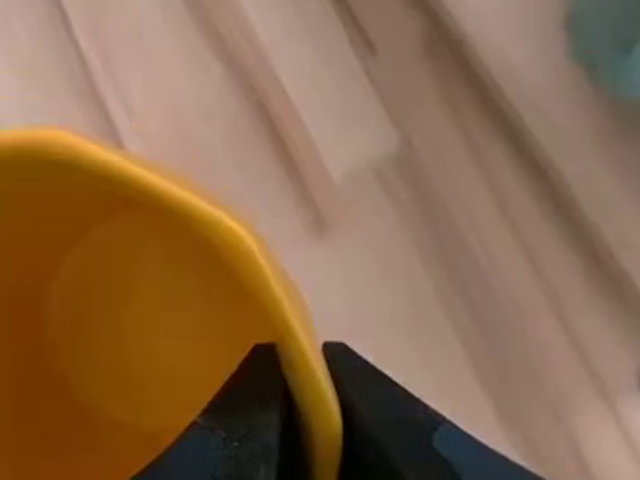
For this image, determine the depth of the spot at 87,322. 14.6 centimetres
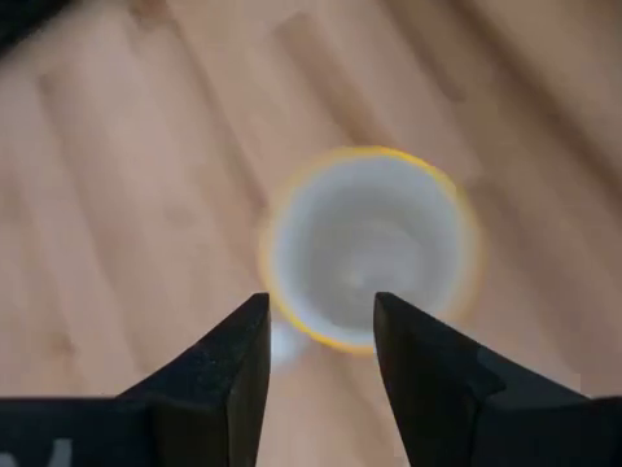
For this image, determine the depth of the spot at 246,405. 7.2 centimetres
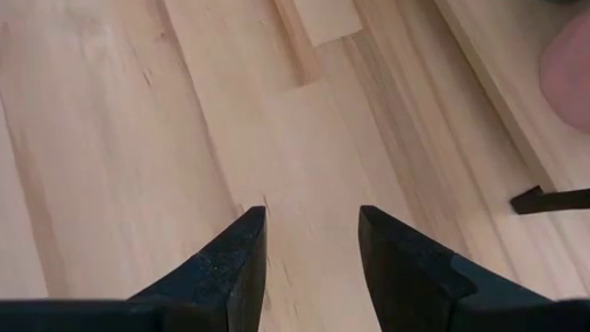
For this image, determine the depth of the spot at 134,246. 25.7 centimetres
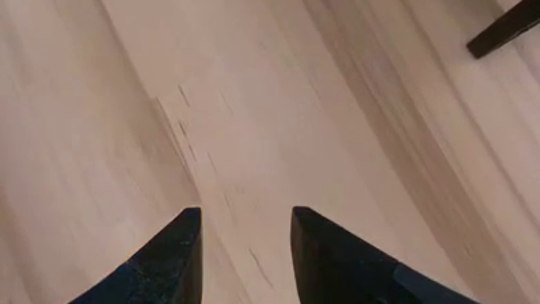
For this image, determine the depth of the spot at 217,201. 27.5 centimetres
